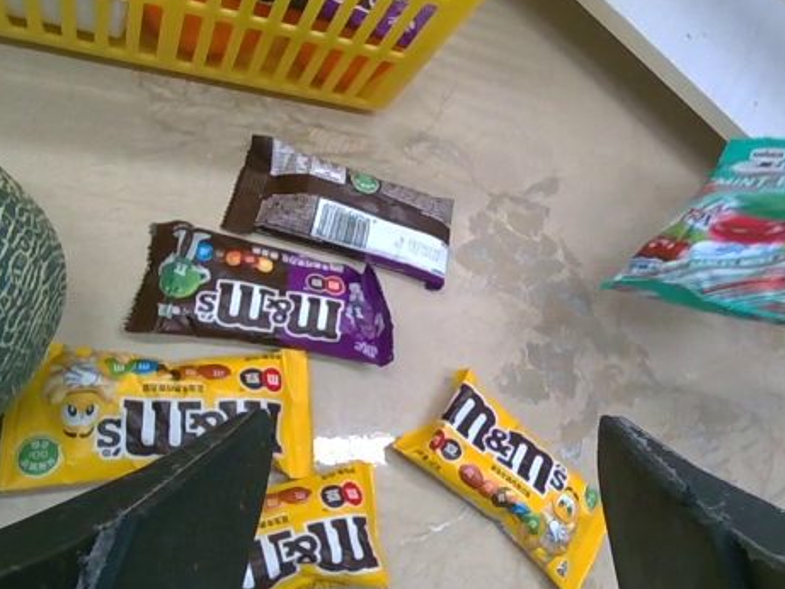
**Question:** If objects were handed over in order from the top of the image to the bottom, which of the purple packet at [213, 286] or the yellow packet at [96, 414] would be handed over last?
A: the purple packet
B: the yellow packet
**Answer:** B

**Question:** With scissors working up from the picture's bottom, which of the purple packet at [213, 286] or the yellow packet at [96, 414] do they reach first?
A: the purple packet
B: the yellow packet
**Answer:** B

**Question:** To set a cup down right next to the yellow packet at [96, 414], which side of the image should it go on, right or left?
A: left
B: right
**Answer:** A

